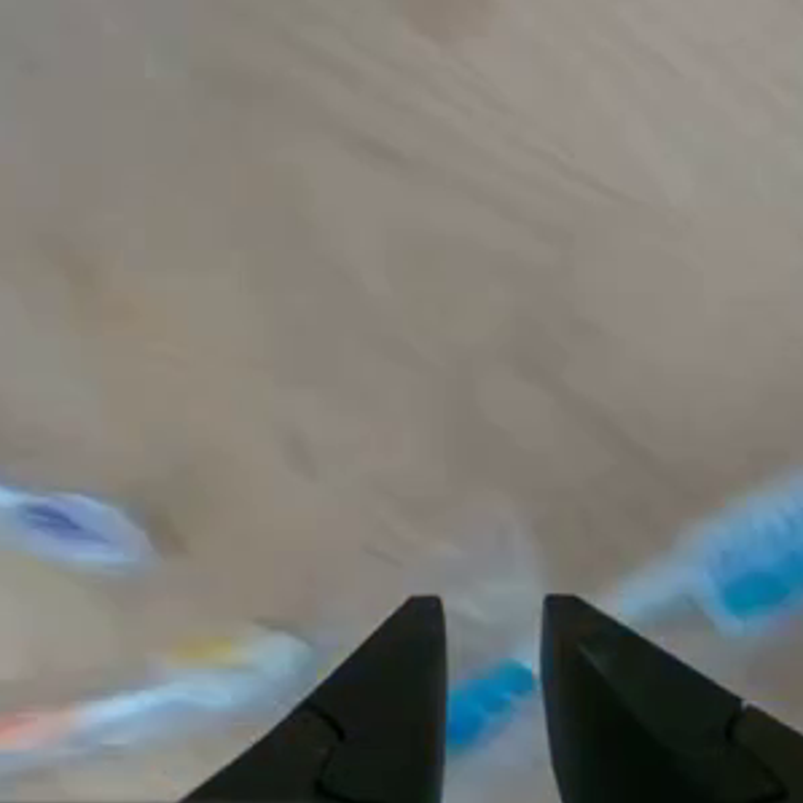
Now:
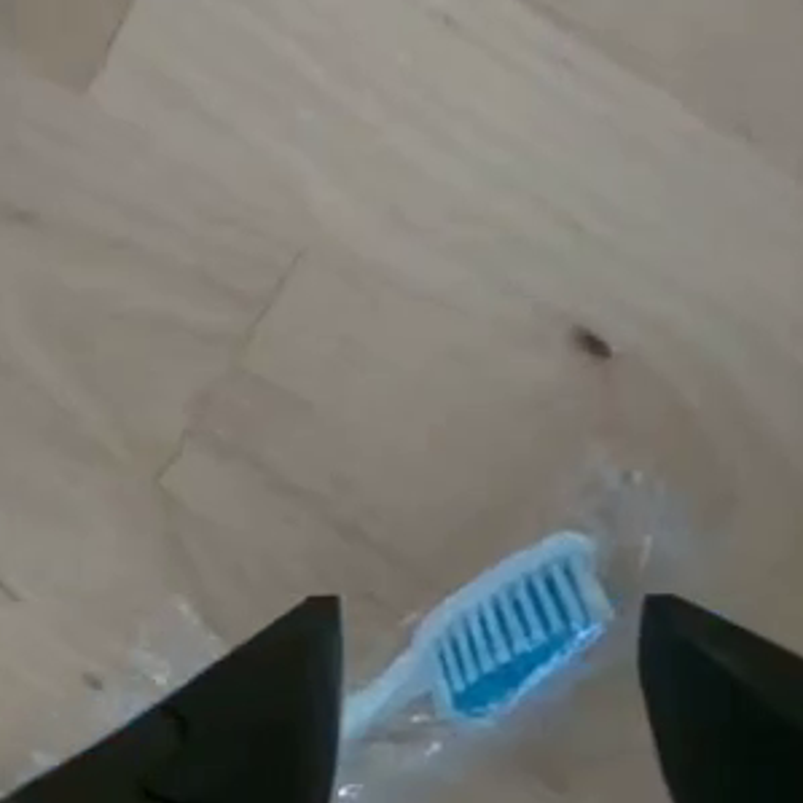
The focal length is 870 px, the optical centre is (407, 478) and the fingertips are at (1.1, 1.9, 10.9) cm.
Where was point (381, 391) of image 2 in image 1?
[680, 326]
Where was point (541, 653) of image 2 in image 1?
out of view
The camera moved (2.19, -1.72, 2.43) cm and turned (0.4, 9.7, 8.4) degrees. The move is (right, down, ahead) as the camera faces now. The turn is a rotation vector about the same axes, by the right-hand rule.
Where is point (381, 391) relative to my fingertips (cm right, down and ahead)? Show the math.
In image 1: (680, 326)
Lens distortion: small
Corrected for the turn = (680, 326) rotated by (-0.4, -9.7, -8.4) degrees = (502, 311)
Disparity in x = 502 - 381 = 121 px
Pixels from centre = 502 - 407 = 95 px
Depth = (focal length * move right - pixels from centre * move ahead) / disparity = (870 * 2.19 - 95 * 2.43) / 121 = (1905.3 - 230.85) / 121 = 1674.45 / 121 = 13.8 cm
Right of the camera = (x - centre x) * depth / focal length = (381 - 407) * 13.8 / 870 = -0.4 cm
Down from the camera = (y - centre y) * depth / focal length = (391 - 478) * 13.8 / 870 = -1.4 cm
Offset = (right, down, depth) - fingertips = (-0.4, -1.4, 13.8) - (1.1, 1.9, 10.9) = (-1.5, -3.3, 2.9) cm
Is that point where the fingertips would close? no
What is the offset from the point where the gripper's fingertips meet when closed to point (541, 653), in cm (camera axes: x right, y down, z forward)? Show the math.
In image 1: out of view, so can't triangulate
Estimated depth ≈ 12.3 cm
Right of the camera = (x - centre x) * depth / focal length = (541 - 407) * 12.3 / 870 = 1.9 cm
Down from the camera = (y - centre y) * depth / focal length = (653 - 478) * 12.3 / 870 = 2.5 cm
Offset = (right, down, depth) - fingertips = (1.9, 2.5, 12.3) - (1.1, 1.9, 10.9) = (0.8, 0.6, 1.4) cm
Is that point where the fingertips would close? maybe
